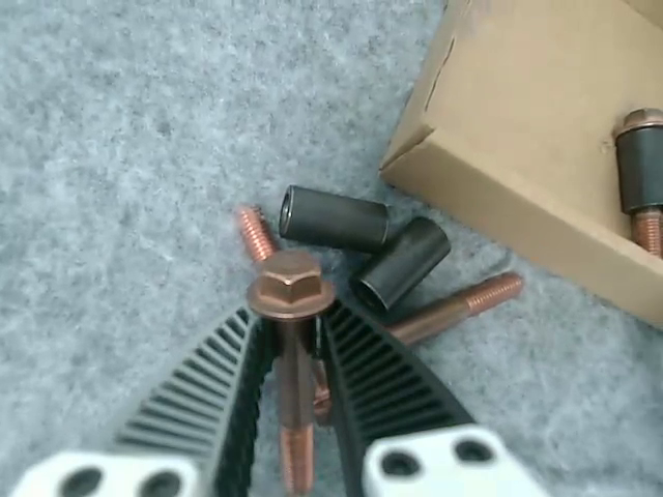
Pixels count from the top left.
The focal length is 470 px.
the point at [31, 22] range from camera - 158 millimetres
line length the point at [20, 153] to the point at [394, 399] - 138 millimetres
farther target (the point at [394, 399], the point at [20, 153]) - the point at [20, 153]
the point at [535, 421] ↔ the point at [589, 369] distance - 31 millimetres
the point at [31, 22] distance from the point at [177, 192] - 77 millimetres
the point at [152, 297] distance from viewpoint - 146 millimetres
